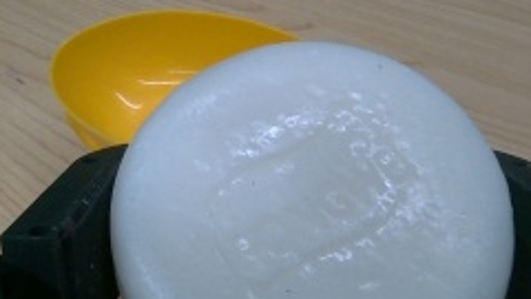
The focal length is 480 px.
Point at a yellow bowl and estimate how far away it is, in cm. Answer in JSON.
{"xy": [120, 65], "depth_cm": 21.2}
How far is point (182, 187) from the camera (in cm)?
7.3
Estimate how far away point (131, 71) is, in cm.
21.4
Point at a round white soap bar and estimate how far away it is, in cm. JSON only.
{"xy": [313, 215], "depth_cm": 7.0}
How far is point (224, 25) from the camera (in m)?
0.202
